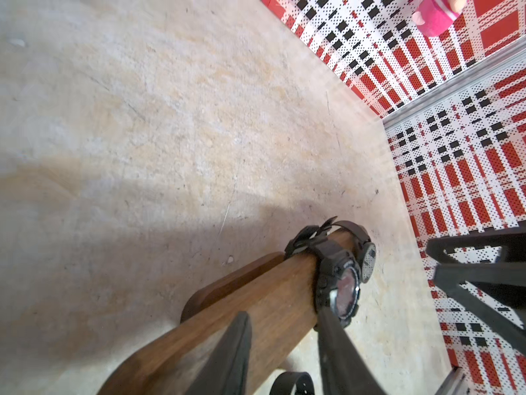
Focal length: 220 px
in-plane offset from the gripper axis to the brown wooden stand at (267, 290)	Left by 1.0cm, then down by 2.3cm.
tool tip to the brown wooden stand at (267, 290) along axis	3.6cm.
